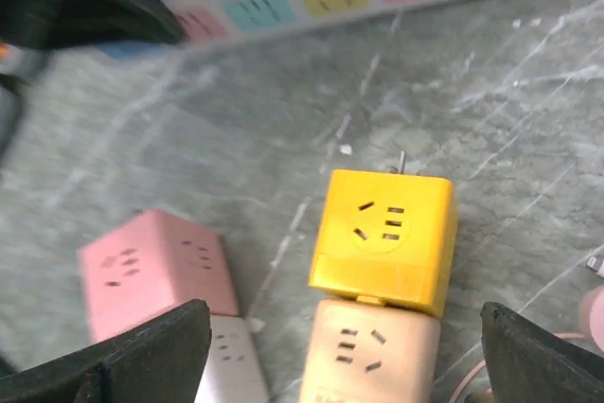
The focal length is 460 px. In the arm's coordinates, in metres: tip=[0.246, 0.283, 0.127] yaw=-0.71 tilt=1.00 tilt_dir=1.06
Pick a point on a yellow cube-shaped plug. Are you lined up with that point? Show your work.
Yellow cube-shaped plug: at (382, 260)
Spot straight below the gripper: (393, 307)
Offset right in the picture ≈ -0.003 m
Offset up in the picture ≈ 0.021 m
Picture right, in the arm's axes = (cos(yaw), sin(yaw)) = (cos(-0.71), sin(-0.71)) = (0.758, -0.652)
Picture up, in the arm's axes = (-sin(yaw), cos(yaw)) = (0.652, 0.758)
Move = offset right * picture right + offset up * picture up = -0.003 * (0.758, -0.652) + 0.021 * (0.652, 0.758) = (0.011, 0.018) m
Target = tip + move = (0.246, 0.283) + (0.011, 0.018) = (0.257, 0.301) m
Length of the move = sqrt(0.011^2 + 0.018^2) = 0.021 m
Lined up (within 0.02 m)? 0.021 >= 0.02, so no
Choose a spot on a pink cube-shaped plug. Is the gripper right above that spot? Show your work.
Pink cube-shaped plug: at (155, 265)
Spot straight below the gripper: (393, 307)
Offset right in the picture ≈ -0.128 m
Offset up in the picture ≈ 0.022 m
Picture right, in the arm's axes = (cos(yaw), sin(yaw)) = (cos(-0.71), sin(-0.71)) = (0.758, -0.652)
Picture up, in the arm's axes = (-sin(yaw), cos(yaw)) = (0.652, 0.758)
Move = offset right * picture right + offset up * picture up = -0.128 * (0.758, -0.652) + 0.022 * (0.652, 0.758) = (-0.083, 0.100) m
Target = tip + move = (0.246, 0.283) + (-0.083, 0.100) = (0.163, 0.383) m
Length of the move = sqrt((-0.083)^2 + 0.100^2) = 0.130 m
Lined up (within 0.02 m)? 0.130 >= 0.02, so no
